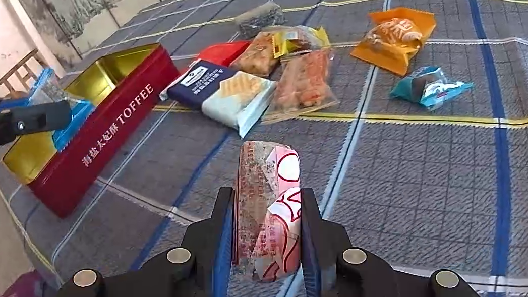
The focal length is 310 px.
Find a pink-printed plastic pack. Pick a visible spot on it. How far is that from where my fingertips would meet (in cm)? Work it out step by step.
Where the fingertips would meet: at (266, 201), depth ≈ 12.9 cm
Pink-printed plastic pack: at (267, 189), depth ≈ 10.6 cm
Ahead = object depth - fingertip depth = 10.6 - 12.9 = -2.3 cm
Right of the fingertips ≈ 0.0 cm
Down from the fingertips ≈ -1.1 cm
Distance = √(ahead² + right² + down²) = √((-2.3)² + 0.0² + (-1.1)²) = 2.5 cm
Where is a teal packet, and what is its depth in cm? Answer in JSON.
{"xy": [426, 86], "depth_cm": 18.1}
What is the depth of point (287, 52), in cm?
30.7
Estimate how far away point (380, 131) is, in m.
0.20
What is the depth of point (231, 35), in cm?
43.3
